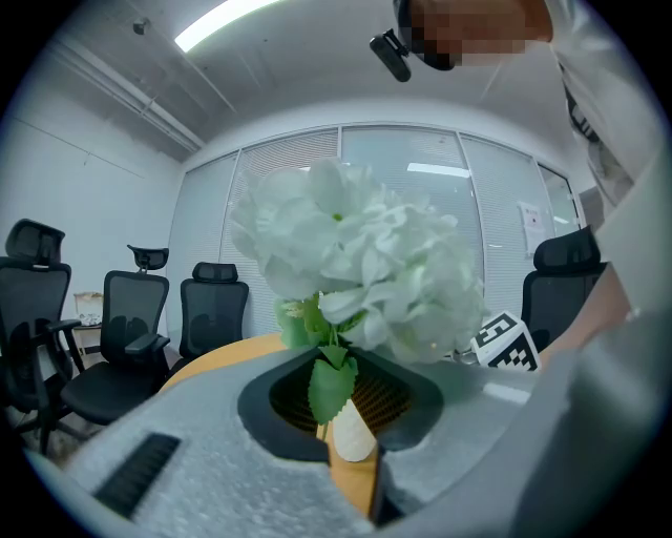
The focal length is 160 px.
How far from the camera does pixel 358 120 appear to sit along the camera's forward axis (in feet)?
3.853

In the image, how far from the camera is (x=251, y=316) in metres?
1.186

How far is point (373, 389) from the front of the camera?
77 millimetres

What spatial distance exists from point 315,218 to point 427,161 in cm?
148.3

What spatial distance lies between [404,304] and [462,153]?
1749 mm

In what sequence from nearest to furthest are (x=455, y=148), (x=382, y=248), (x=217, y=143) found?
1. (x=382, y=248)
2. (x=455, y=148)
3. (x=217, y=143)

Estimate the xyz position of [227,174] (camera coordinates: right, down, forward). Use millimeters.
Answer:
(-1186, -983, 1369)

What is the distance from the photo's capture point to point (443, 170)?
1.032 m

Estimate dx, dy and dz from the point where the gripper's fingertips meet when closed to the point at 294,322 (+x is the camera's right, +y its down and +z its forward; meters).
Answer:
(-0.038, -0.014, -0.003)

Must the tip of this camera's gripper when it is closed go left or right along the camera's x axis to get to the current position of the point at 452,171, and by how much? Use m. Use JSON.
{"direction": "right", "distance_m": 0.931}

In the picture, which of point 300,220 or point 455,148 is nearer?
point 300,220

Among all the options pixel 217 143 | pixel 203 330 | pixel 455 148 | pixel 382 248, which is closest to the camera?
pixel 382 248

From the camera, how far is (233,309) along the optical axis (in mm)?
1047

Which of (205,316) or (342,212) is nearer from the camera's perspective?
(342,212)

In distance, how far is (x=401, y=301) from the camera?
0.084 meters

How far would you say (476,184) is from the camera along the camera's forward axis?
0.974 meters

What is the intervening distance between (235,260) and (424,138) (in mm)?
1996

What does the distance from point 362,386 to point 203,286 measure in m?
1.372

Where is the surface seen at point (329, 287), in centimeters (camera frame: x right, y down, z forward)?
(-0.5, 1.3, 9.4)

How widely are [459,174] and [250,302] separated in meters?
2.023

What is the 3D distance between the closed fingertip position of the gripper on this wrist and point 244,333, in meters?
1.445

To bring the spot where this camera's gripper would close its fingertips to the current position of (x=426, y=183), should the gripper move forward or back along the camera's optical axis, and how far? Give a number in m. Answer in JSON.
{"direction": "forward", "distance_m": 0.937}

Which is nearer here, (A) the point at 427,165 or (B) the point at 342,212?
(B) the point at 342,212

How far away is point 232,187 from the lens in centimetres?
133.5

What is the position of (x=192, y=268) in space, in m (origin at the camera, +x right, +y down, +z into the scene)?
(-1.533, 0.027, 1.337)

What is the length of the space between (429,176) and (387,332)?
1404 mm

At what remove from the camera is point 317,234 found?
0.298ft
